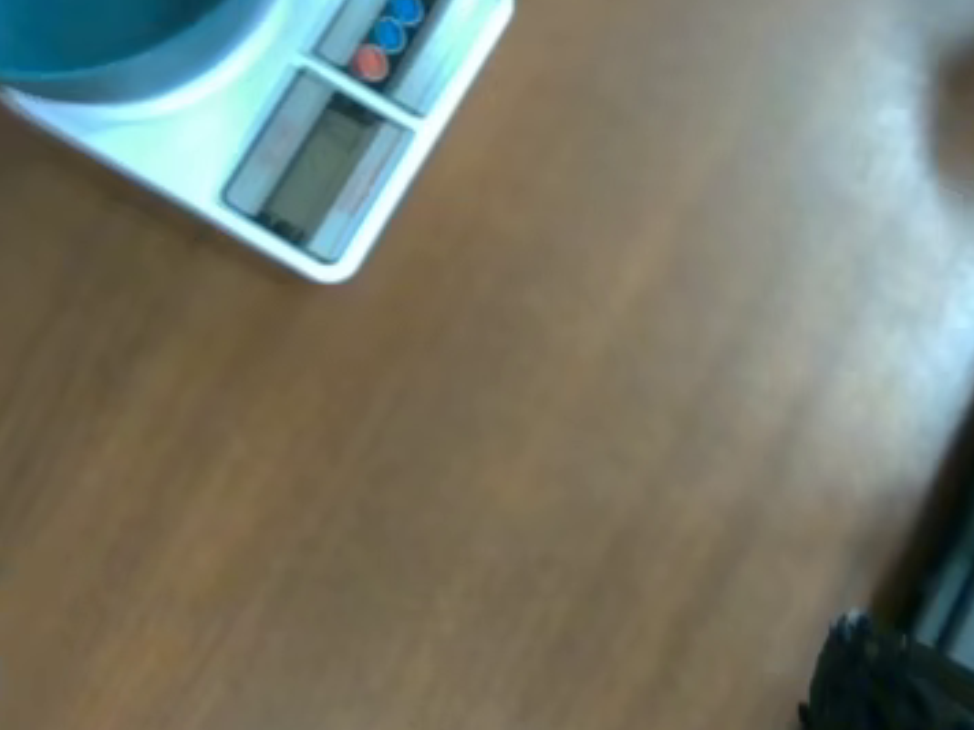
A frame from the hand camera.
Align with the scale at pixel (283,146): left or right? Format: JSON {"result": "left"}
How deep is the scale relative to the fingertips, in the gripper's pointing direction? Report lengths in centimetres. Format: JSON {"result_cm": 29}
